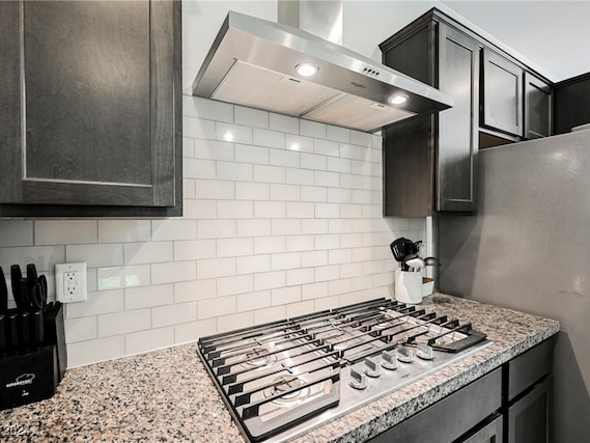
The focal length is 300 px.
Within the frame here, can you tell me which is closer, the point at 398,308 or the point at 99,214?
the point at 99,214

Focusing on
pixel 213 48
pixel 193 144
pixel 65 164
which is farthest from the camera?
pixel 193 144

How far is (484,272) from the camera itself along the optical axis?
5.64 ft

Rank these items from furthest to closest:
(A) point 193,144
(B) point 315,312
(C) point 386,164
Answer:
(C) point 386,164, (B) point 315,312, (A) point 193,144

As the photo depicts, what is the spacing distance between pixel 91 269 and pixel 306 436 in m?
0.89

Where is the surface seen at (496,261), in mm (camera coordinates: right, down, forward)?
(1124, 225, 1663)

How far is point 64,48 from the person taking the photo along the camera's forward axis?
0.75 meters

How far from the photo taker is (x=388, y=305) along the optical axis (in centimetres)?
158

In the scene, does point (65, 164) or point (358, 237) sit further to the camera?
point (358, 237)

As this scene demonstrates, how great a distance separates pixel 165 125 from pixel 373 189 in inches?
48.5

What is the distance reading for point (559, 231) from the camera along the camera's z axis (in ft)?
4.67

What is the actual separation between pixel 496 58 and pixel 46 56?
215 centimetres

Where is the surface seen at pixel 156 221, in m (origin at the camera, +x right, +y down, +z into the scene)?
(-0.53, 0.00, 1.19)

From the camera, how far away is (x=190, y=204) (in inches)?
48.9

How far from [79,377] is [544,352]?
1.89 m

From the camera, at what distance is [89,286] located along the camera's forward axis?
3.57 ft

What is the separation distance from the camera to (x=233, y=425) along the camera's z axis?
750 mm

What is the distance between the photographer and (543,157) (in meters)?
1.48

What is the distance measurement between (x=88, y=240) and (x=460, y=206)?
173 cm

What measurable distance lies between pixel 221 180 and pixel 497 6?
223 cm

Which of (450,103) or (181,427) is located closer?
(181,427)

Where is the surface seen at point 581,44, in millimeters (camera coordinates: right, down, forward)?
(2364, -1464, 2437)

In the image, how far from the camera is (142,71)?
0.84m
